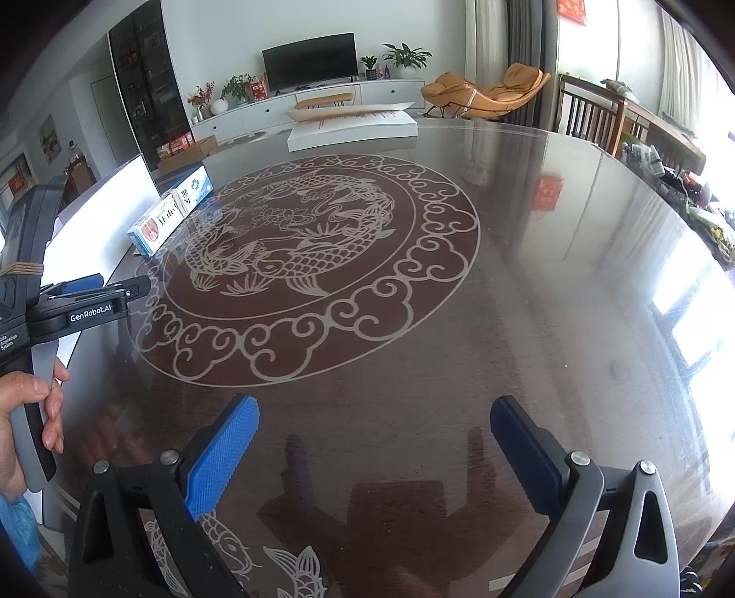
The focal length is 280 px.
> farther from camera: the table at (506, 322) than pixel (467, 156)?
no
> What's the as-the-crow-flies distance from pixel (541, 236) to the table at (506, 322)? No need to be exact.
12 cm
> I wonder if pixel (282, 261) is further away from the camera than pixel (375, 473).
yes
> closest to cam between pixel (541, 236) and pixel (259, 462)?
pixel (259, 462)
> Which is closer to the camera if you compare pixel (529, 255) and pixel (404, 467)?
pixel (404, 467)
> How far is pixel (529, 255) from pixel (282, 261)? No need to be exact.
20 cm
